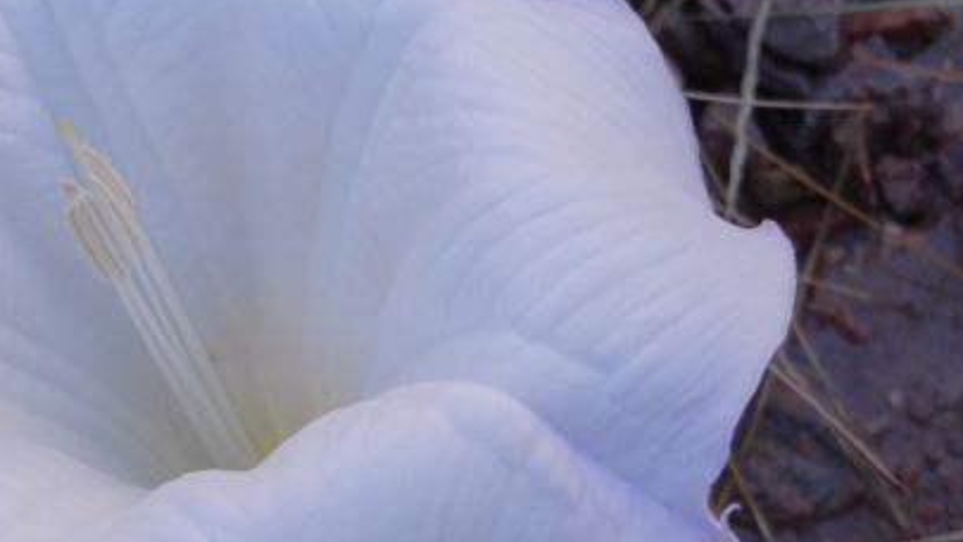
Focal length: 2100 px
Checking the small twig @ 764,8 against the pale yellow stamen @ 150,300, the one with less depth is the pale yellow stamen.
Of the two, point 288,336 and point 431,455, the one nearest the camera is point 431,455.
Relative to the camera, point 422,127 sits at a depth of 228 millimeters.
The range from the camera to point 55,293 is 258 millimeters.
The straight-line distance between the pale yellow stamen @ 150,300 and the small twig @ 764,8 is 148 millimeters.
